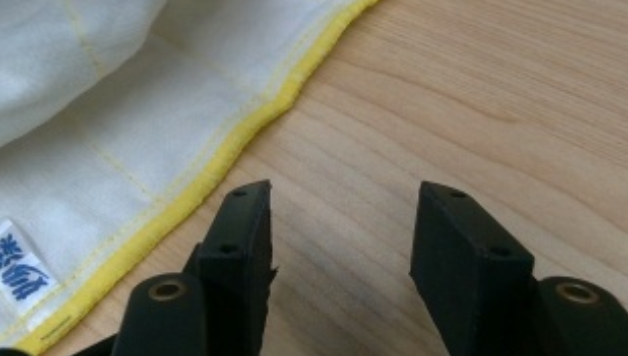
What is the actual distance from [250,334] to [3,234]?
0.309 ft

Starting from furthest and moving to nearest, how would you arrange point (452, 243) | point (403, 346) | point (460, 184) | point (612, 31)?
point (612, 31) → point (460, 184) → point (403, 346) → point (452, 243)

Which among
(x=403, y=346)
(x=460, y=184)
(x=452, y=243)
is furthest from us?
(x=460, y=184)

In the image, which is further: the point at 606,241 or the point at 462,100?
the point at 462,100

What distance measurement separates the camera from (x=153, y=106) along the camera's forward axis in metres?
0.15

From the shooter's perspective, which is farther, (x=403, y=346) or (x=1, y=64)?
(x=1, y=64)

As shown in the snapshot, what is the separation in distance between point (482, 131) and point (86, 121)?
5.07 inches

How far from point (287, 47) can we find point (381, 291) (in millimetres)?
92

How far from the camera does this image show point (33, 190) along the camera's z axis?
0.13m

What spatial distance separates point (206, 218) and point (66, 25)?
8.5 cm

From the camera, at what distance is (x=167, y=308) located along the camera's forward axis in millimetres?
64

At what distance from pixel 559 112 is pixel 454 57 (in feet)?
0.12

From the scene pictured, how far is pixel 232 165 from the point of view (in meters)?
0.14

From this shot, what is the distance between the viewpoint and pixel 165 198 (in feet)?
0.42

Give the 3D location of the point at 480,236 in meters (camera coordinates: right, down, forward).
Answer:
(0.027, 0.010, 0.073)

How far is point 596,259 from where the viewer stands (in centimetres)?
11.5

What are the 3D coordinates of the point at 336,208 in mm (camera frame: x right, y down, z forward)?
(6, 9, 126)

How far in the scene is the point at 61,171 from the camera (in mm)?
136

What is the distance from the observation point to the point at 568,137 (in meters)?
0.14

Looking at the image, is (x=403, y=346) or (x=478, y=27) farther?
(x=478, y=27)

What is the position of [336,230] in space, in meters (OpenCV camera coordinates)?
(0.006, 0.015, 0.123)

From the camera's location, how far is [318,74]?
15.3 cm

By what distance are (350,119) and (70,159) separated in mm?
90
